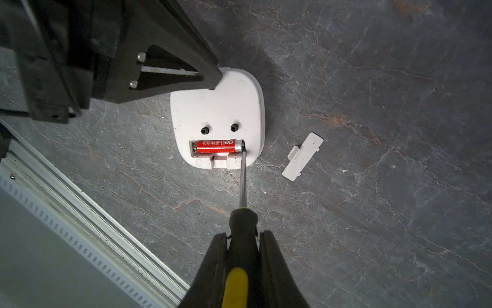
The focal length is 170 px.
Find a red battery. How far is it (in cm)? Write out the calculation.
Position in the image: (204, 146)
Edge pixels: (193, 147), (242, 145)
Size in the image = √((242 − 193)² + (147 − 145)²) = 49 px
Actual size ≈ 5.2 cm
Depth = focal length × actual size / size in the image = 170 × 5.2 / 49 = 18.0 cm
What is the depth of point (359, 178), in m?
0.20
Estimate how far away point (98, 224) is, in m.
0.30
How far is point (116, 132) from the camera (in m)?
0.23
